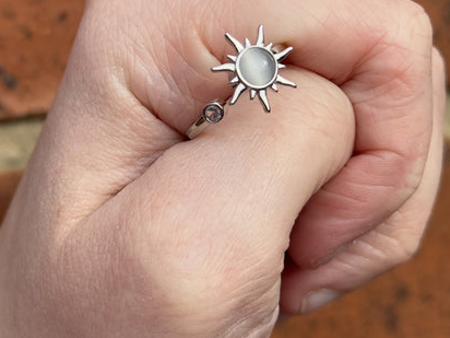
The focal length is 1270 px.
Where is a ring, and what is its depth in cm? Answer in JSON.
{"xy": [246, 77], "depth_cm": 18.7}
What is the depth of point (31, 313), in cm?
19.5
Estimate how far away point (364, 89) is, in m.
0.205
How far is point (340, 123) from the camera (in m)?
0.195
